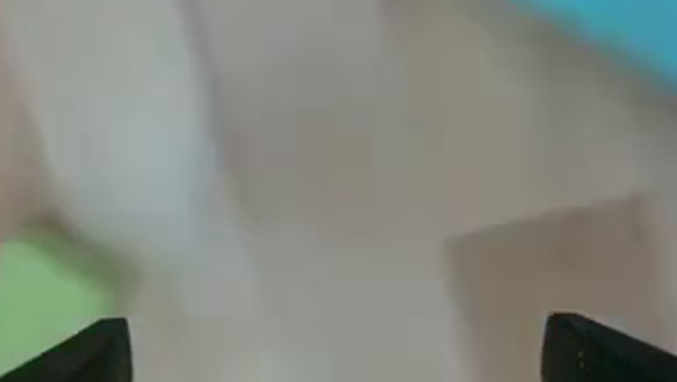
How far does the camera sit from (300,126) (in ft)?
0.563

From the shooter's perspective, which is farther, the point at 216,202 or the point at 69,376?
the point at 216,202

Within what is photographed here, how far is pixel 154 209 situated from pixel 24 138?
3.7cm

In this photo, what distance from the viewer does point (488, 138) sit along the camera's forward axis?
0.170 m

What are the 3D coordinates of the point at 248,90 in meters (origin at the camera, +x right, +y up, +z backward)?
(-0.021, 0.023, -0.171)

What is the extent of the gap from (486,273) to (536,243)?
0.043 feet

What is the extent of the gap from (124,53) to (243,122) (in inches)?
1.27

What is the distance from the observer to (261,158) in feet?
0.569

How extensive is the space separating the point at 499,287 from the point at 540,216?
1.9 cm

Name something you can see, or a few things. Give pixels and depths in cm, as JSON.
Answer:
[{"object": "light green block", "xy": [8, 319], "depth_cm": 17.3}]

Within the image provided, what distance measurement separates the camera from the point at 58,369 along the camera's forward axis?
0.270 feet

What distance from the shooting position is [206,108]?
172mm

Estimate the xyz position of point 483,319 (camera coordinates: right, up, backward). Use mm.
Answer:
(34, -30, -178)

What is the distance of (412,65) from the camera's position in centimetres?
16.8

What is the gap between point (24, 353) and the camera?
0.579 ft

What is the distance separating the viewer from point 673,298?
175mm

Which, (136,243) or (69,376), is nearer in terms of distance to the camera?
(69,376)
